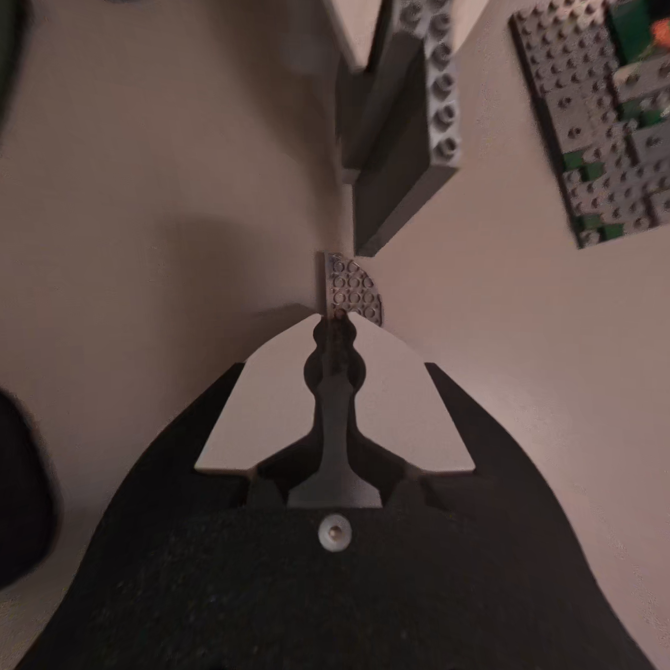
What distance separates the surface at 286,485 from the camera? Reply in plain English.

From where the picture was taken, the surface at 286,485 is about 3 inches away.

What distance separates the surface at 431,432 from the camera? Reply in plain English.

From where the picture was taken, the surface at 431,432 is about 3 inches away.

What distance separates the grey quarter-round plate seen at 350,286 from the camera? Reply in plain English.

From where the picture was taken, the grey quarter-round plate seen at 350,286 is about 6 inches away.

